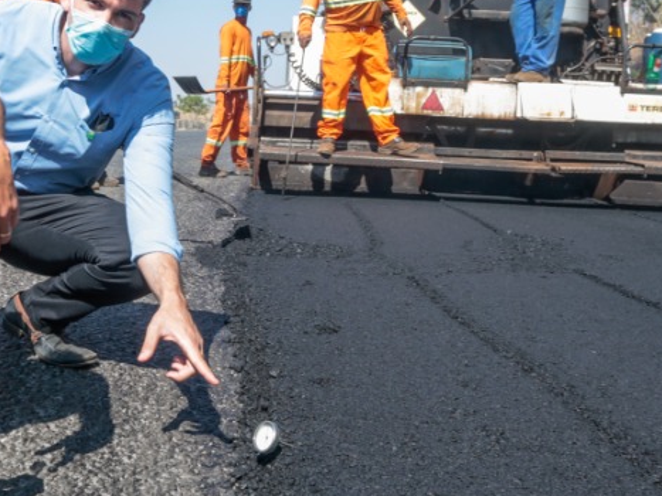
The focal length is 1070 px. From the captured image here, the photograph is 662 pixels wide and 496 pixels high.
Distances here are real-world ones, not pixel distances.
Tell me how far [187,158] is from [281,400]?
998 cm

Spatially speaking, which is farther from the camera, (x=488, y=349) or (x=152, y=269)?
(x=488, y=349)

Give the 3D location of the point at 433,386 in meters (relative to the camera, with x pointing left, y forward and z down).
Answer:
(-0.27, 3.07, 0.37)

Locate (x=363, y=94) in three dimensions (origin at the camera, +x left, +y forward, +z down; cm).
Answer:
(-24, 807, -117)

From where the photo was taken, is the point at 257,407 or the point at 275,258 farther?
the point at 275,258

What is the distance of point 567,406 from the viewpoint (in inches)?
117

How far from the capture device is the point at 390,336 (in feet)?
11.9

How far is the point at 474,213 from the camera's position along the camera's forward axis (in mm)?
7214

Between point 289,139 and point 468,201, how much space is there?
141 cm

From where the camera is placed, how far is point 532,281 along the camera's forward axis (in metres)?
4.78

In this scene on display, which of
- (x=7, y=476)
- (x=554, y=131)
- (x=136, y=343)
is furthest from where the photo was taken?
(x=554, y=131)

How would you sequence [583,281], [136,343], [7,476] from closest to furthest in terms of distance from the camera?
[7,476] → [136,343] → [583,281]

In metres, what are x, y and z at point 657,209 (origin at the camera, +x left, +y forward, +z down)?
(-2.34, 8.13, -0.31)

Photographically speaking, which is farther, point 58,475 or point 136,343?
point 136,343

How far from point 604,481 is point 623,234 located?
4.18 meters

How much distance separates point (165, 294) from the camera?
239 cm

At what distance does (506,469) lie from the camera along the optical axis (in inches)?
97.1

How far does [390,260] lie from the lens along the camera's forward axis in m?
5.14

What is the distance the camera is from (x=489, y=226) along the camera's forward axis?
6545 millimetres

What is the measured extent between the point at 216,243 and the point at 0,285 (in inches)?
58.8

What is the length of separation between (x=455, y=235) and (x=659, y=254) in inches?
40.9

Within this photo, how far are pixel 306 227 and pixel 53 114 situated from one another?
3.27m

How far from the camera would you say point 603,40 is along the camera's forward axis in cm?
898
